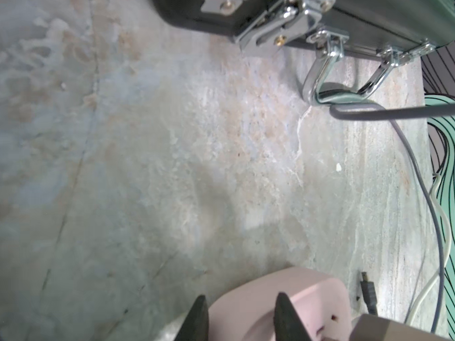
Which direction of camera yaw, right or left, would take the pink power strip located at (313, 292) farther from the middle of the image? Answer in JSON.
=> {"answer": "left"}
Which way should the camera turn, left or right, for the pink power strip located at (313, 292) to leave the frame before whatever is at the centre of the current view does? Answer in JSON.
=> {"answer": "left"}
